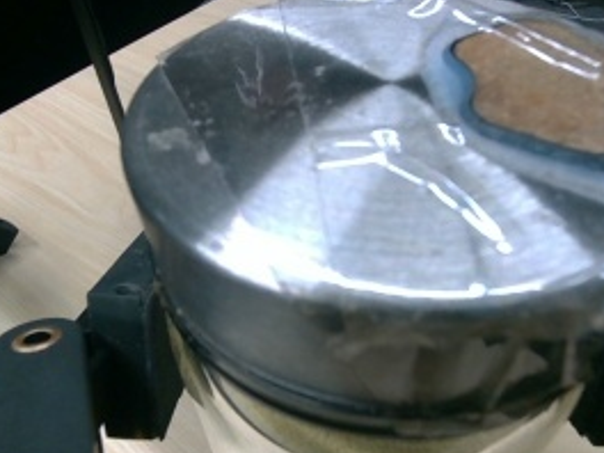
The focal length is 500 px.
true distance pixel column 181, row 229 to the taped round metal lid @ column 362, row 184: 2 cm
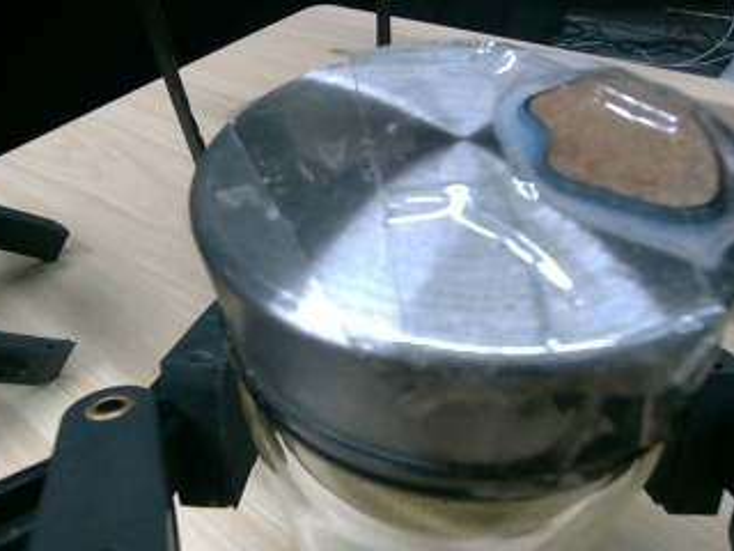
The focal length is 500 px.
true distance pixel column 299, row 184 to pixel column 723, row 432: 7 cm
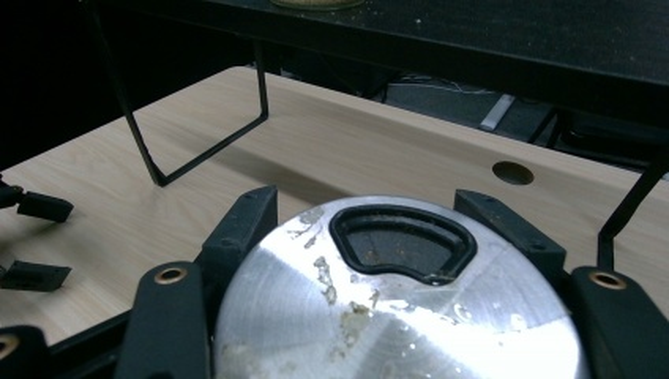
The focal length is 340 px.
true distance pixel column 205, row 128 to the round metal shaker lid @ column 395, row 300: 50 cm
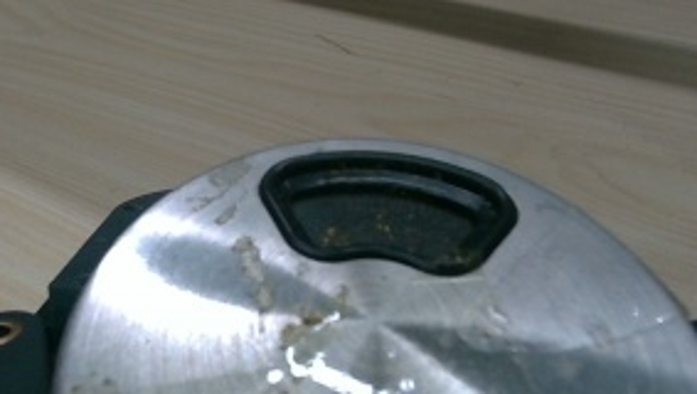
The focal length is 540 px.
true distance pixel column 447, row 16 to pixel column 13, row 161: 24 cm
